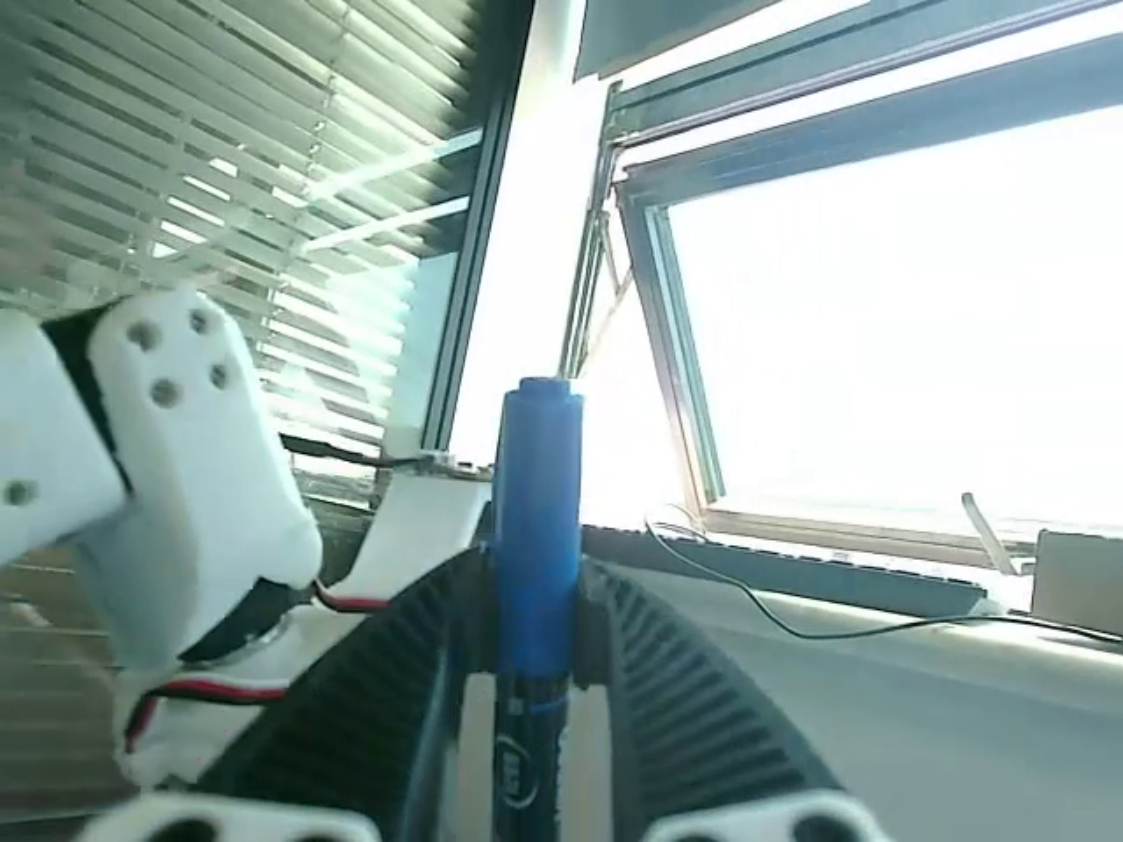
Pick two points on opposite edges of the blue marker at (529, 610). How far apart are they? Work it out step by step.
Real size ≈ 1.1 cm
Opposite edges: (500, 610), (572, 611)
Size in pixels = √((572 − 500)² + (611 − 610)²) = 72 px
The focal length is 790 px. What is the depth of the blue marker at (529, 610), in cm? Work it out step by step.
Depth = focal length × real size ÷ size in pixels = 790 × 1.1 ÷ 72 = 12.1 cm
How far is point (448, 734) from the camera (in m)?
0.094
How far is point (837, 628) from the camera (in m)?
0.458
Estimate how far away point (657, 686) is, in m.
0.097
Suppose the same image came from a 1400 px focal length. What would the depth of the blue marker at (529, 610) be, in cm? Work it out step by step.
Depth = focal length × real size ÷ size in pixels = 1400 × 1.1 ÷ 72 = 21.4 cm
